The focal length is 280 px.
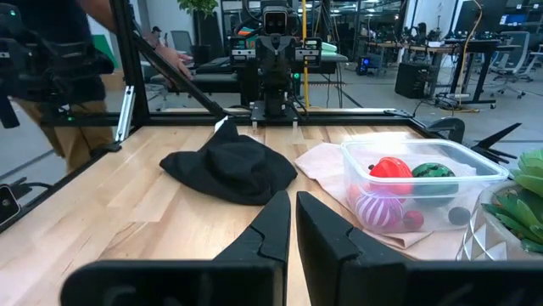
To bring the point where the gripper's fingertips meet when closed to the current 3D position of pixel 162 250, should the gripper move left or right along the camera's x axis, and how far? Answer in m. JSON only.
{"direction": "left", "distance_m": 0.133}

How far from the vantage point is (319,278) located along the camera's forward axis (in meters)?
0.080

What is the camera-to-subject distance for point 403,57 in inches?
168.84

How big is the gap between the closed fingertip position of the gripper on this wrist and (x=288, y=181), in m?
0.332

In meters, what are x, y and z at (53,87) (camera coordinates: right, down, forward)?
(-0.524, -0.167, 0.661)

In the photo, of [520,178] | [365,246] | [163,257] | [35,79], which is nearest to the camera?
[365,246]

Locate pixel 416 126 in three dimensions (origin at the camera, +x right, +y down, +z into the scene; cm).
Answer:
(37.9, -7.8, 71.7)

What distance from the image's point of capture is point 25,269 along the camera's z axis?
0.935 ft

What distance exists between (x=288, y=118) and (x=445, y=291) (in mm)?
692

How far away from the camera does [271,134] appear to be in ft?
2.200

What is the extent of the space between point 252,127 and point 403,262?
27.24 inches

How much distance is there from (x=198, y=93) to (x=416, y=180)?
1.909 feet

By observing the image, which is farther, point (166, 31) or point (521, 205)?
point (166, 31)

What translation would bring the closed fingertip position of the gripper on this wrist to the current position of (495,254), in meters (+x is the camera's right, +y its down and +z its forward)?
(0.125, 0.040, 0.056)

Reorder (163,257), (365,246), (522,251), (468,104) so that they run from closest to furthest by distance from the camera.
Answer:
(365,246)
(522,251)
(163,257)
(468,104)

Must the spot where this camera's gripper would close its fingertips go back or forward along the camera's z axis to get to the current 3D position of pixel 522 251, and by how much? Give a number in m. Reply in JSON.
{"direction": "forward", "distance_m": 0.040}

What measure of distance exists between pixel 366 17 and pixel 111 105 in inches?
178.05

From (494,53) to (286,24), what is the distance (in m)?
4.532

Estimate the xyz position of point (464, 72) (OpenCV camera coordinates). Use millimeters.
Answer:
(2662, -1144, 3760)

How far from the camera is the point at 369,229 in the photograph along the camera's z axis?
1.104 ft

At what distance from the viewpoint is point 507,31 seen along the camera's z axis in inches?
153.88

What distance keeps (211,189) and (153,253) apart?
0.120m

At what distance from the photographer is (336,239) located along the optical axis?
69 millimetres

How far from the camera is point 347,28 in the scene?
14.578 feet

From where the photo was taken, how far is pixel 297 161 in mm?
523

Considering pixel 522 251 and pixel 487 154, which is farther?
pixel 487 154

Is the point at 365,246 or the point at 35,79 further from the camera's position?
the point at 35,79
